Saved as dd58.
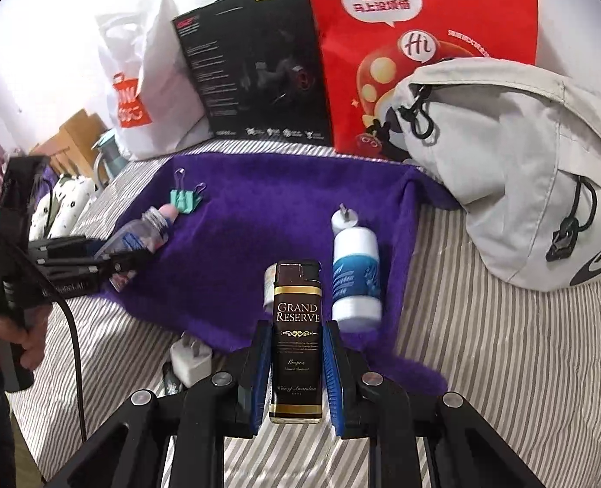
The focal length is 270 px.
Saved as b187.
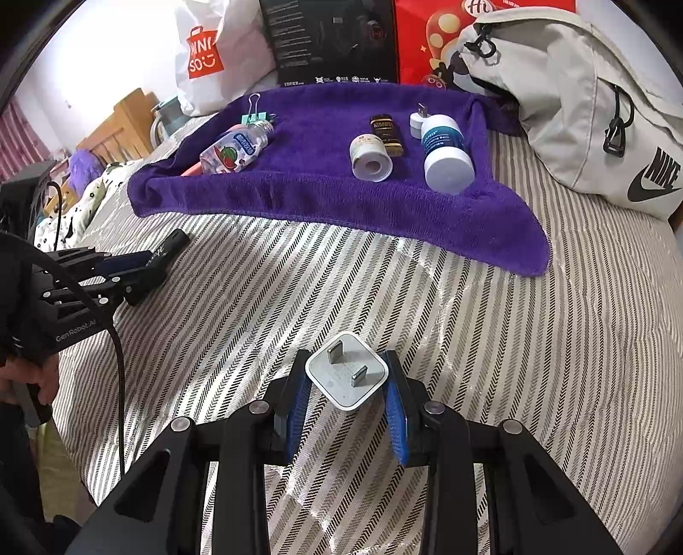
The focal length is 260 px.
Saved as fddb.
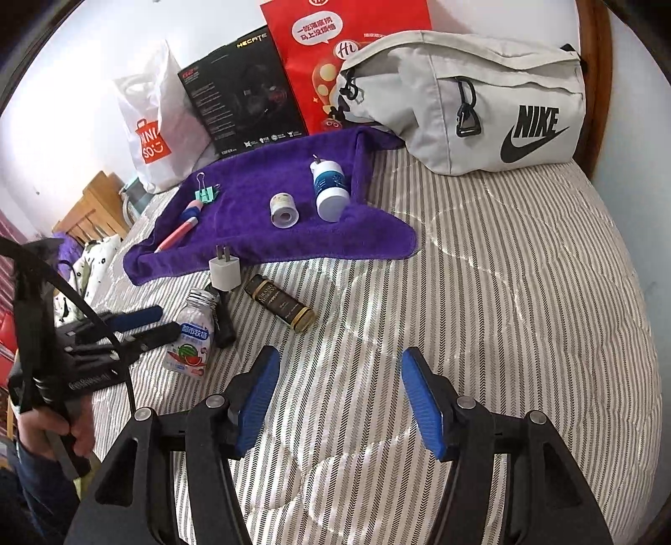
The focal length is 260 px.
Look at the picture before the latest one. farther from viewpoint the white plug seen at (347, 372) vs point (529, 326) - Point (529, 326)
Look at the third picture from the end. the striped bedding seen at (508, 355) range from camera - 15.2 cm
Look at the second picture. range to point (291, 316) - 14.8 cm
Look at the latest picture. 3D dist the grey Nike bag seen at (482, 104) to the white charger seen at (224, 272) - 31.8 cm
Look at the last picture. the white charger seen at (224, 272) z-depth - 23.6 cm
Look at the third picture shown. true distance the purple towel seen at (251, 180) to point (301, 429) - 35.4 cm
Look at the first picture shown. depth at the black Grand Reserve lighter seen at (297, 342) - 10.9 cm
